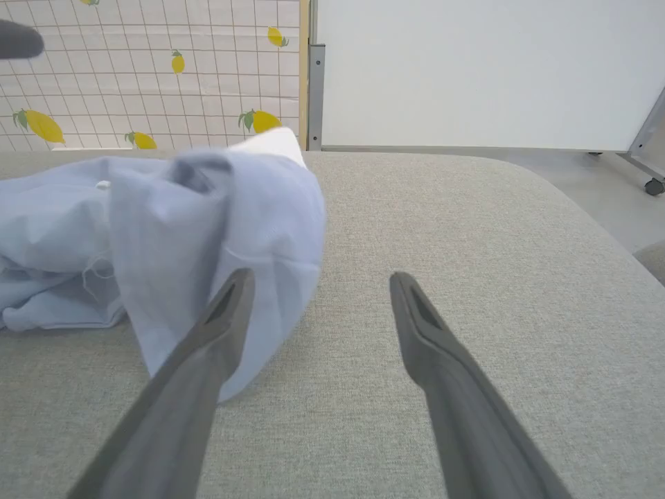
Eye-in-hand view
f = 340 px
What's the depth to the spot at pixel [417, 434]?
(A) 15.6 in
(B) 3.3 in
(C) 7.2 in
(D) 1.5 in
C
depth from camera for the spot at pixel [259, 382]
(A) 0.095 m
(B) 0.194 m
B
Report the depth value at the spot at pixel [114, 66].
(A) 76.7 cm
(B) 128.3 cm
A
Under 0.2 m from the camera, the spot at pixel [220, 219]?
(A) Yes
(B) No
A
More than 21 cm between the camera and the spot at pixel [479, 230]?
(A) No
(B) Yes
B
